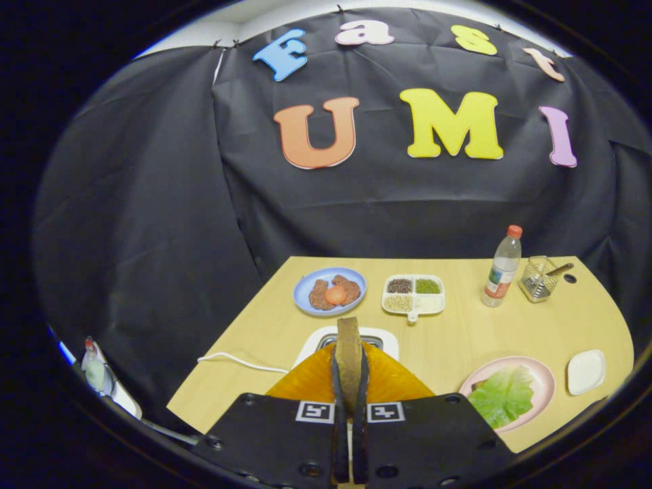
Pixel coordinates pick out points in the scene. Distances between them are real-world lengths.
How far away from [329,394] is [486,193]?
841mm

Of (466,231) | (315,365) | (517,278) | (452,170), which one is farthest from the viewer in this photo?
(466,231)

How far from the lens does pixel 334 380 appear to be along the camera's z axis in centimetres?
8.8

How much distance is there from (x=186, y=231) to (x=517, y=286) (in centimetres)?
106.8

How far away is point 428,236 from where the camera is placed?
75.5 cm

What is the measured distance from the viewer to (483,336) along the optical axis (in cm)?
33.7

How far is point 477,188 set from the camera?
0.623 m

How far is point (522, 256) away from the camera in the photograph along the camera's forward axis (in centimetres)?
65.2

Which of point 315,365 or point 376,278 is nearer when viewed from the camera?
point 315,365

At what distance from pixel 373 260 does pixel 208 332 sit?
71.9cm

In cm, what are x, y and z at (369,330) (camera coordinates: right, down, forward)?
(5.2, 12.4, 25.1)

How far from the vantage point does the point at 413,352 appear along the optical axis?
35.6 cm

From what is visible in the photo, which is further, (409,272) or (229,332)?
(409,272)

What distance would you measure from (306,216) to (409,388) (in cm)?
79.4

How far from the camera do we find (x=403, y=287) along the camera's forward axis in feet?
1.783

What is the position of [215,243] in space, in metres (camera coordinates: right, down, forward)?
(-0.417, -0.006, 0.748)

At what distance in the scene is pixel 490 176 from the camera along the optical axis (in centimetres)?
58.3

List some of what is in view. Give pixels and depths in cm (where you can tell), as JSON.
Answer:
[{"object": "white toaster", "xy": [386, 337], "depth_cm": 23.5}, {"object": "pink plate", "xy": [544, 379]}, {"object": "small white tray", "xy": [586, 372]}, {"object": "pale green lettuce leaf", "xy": [503, 394]}, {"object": "mesh cup", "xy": [539, 278]}, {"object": "water bottle", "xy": [502, 268]}]
